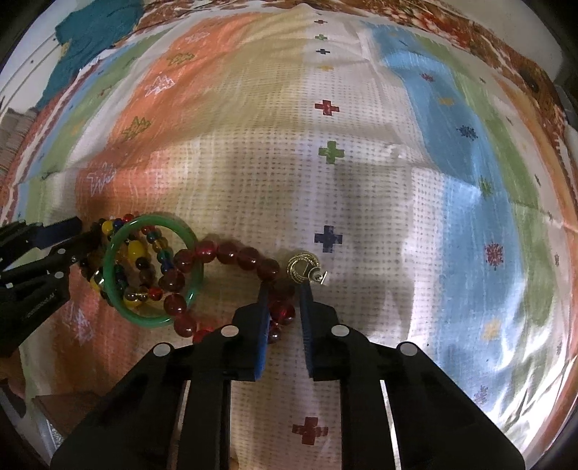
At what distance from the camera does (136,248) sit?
12.8 centimetres

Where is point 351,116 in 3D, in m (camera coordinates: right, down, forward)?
(0.051, -0.097, 0.156)

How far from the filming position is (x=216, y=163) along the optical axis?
5.59 inches

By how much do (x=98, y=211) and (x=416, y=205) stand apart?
248 millimetres

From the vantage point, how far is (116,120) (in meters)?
0.174

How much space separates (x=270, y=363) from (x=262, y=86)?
21.7 cm

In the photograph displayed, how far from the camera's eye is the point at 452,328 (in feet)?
0.358

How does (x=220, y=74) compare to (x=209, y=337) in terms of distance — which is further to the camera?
(x=220, y=74)

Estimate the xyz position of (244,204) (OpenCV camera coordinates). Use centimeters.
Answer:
(-2.8, -2.0, 13.7)

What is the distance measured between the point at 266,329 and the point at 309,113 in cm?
15.4

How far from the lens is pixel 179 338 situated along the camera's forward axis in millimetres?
114

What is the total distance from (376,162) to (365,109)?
0.063 metres

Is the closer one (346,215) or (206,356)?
(206,356)

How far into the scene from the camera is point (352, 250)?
0.124 m

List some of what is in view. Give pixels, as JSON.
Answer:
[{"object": "green bangle", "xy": [151, 269]}]

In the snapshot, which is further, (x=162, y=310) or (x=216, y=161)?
(x=216, y=161)

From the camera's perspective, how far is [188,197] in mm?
141

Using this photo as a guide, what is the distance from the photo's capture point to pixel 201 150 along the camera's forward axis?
5.57 inches
